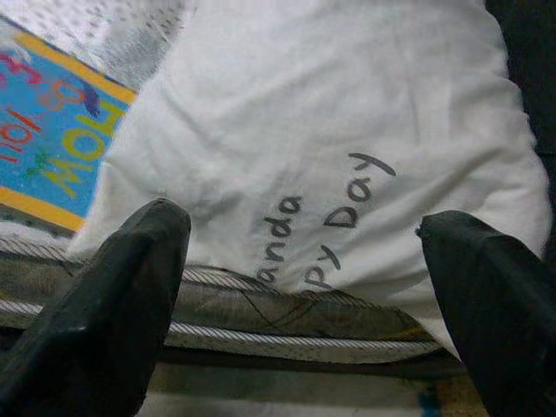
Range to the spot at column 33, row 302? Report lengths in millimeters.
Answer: 287
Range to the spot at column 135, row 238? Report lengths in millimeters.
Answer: 71
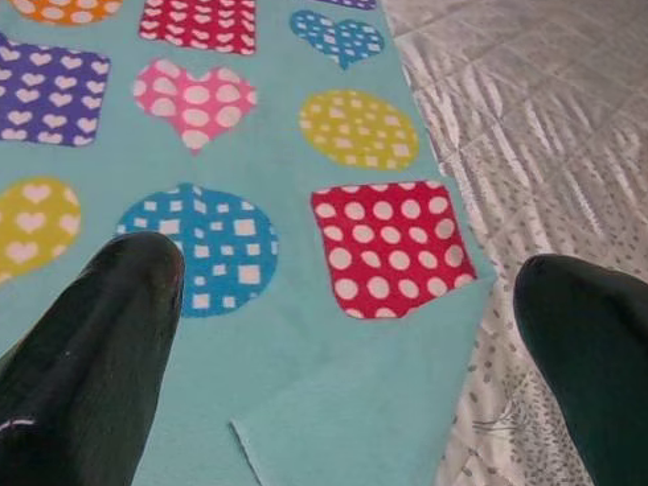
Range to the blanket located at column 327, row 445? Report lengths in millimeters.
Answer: 339
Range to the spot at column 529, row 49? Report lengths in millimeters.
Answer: 813
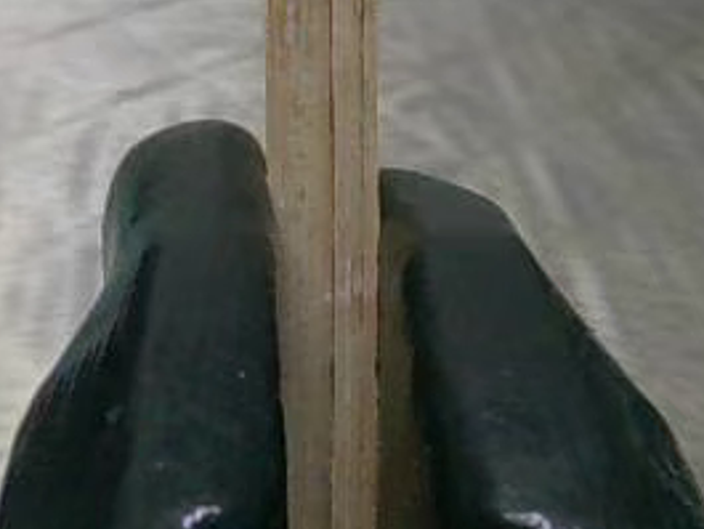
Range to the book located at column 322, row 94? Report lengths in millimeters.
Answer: 87
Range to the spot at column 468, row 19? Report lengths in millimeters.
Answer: 995
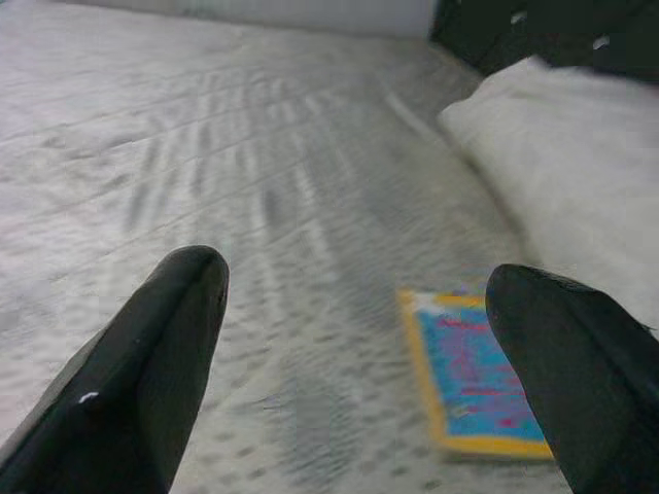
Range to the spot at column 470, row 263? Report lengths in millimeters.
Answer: 486
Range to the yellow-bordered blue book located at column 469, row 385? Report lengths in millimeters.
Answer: 340
